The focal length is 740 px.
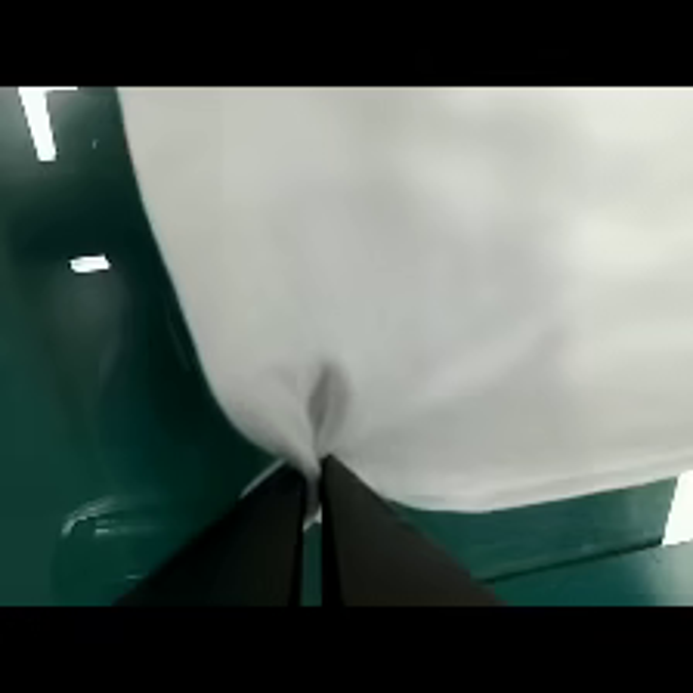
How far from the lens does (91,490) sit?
235 mm

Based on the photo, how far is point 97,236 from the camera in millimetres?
199

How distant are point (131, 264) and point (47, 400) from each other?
1.96 inches

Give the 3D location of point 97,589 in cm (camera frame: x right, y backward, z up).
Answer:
(-7.7, -25.3, -7.9)

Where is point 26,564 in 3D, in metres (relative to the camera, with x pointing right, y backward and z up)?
(-0.097, -0.243, -0.068)

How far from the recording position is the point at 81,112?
0.184 m

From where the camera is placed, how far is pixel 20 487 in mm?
230

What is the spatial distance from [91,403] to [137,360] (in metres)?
0.020

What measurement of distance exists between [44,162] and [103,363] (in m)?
0.058

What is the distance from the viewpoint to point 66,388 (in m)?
0.217

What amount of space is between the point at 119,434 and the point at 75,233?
0.210 ft

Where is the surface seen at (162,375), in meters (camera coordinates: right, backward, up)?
(-0.047, -0.220, -0.005)

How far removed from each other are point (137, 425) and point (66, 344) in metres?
0.033

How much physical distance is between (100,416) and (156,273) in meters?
0.049

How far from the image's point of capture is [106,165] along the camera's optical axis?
0.191 metres

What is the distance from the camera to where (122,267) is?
0.203 m

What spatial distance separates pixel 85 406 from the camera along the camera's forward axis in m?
0.221

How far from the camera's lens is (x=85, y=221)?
196 millimetres
